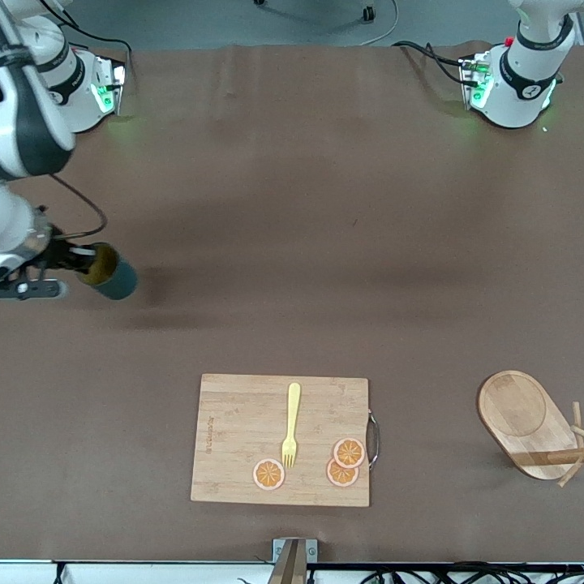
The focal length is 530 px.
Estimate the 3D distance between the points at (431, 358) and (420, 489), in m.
0.25
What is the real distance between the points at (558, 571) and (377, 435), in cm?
38.7
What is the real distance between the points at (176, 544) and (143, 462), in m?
0.16
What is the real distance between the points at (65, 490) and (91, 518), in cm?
7.4
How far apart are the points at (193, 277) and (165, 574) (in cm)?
57.4
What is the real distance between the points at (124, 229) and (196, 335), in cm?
30.6
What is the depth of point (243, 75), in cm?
133.3
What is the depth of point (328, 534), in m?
0.96
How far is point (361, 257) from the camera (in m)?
1.16
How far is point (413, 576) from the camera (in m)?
0.95
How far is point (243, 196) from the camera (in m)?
1.22
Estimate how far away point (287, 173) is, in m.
1.24
